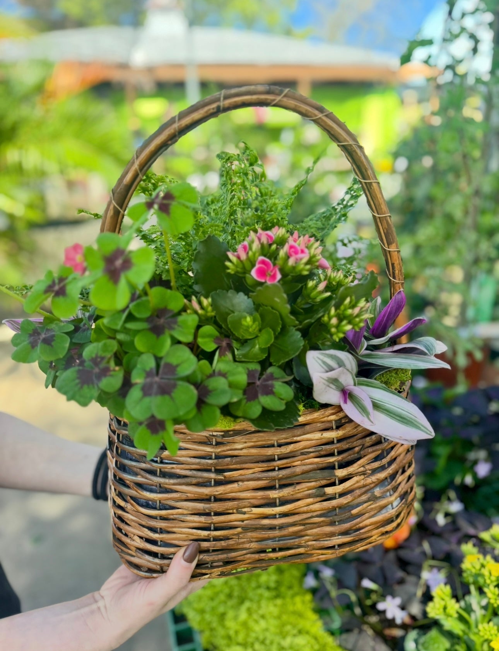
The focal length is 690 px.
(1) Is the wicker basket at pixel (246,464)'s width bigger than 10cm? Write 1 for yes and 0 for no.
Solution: 1
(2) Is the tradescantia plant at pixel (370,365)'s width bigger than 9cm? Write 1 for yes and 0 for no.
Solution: 1
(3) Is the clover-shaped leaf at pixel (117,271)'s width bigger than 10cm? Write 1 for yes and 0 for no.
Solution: 0
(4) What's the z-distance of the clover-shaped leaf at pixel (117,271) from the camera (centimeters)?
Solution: 50.9cm
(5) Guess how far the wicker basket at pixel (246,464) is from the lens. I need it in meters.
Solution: 0.578m
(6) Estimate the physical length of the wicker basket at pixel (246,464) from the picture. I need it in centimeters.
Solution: 42.4cm
